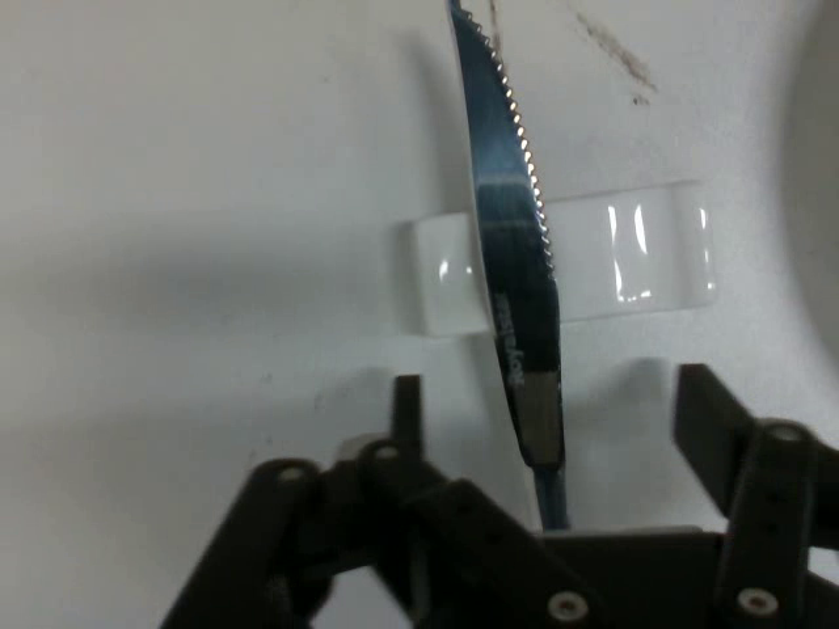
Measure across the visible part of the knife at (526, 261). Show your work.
True size ≈ 1.7 cm
Opposite edges: (484, 268), (551, 257)
Size in the image = √((551 − 484)² + (268 − 257)²) = 68 px
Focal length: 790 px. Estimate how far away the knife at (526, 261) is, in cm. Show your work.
Distance from the camera = focal length × true size / size in the image = 790 × 1.7 / 68 = 19.8 cm
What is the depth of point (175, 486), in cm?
22.4
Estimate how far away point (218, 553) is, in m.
0.113
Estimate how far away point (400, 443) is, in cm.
14.6
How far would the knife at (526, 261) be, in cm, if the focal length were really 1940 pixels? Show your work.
Distance from the camera = focal length × true size / size in the image = 1940 × 1.7 / 68 = 48.5 cm
